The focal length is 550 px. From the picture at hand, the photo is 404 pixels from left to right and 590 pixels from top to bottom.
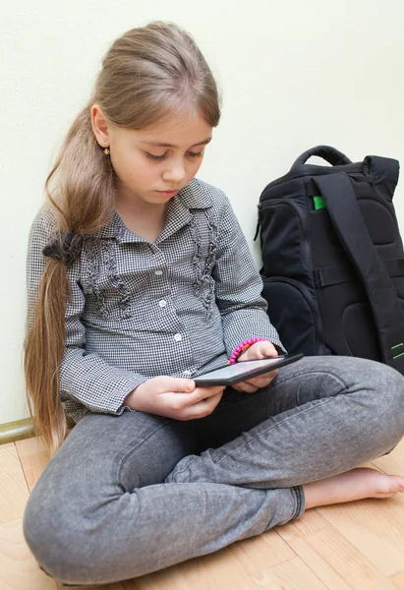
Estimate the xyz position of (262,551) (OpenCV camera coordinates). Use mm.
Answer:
(82, 344, 738)

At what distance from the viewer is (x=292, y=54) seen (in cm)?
111

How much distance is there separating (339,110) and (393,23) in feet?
0.74

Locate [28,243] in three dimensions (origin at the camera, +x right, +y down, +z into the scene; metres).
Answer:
(-0.29, -0.09, 0.91)

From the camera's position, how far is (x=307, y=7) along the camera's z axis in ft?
3.59

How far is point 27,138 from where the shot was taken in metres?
0.93

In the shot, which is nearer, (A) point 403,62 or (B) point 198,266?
(B) point 198,266

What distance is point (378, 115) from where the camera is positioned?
1.24 metres

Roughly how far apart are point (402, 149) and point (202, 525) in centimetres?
100

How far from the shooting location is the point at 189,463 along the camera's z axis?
802mm

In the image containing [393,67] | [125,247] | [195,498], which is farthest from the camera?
[393,67]

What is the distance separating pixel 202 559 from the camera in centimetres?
73

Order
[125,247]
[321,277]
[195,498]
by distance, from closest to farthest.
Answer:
[195,498] → [125,247] → [321,277]

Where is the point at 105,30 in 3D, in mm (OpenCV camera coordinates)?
(-163, -447, 930)

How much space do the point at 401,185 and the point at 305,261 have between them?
1.51ft

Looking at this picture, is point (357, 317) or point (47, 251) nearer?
point (47, 251)

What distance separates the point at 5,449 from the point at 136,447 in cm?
40

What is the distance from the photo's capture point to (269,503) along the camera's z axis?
0.76 meters

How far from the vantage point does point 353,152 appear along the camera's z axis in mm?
1242

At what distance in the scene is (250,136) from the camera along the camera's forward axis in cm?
111

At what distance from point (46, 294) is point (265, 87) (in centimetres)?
61

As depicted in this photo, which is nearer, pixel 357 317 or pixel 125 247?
pixel 125 247

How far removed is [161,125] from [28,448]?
2.13 feet
